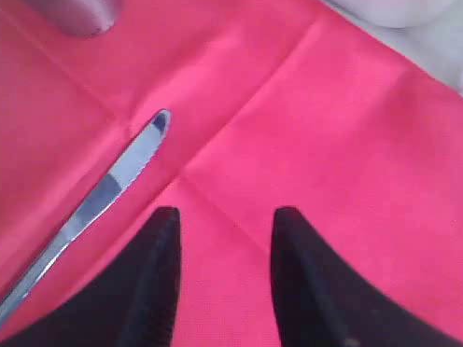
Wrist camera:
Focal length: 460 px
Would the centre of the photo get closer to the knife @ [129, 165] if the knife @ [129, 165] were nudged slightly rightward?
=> Yes
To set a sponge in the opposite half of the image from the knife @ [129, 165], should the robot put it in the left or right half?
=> Right
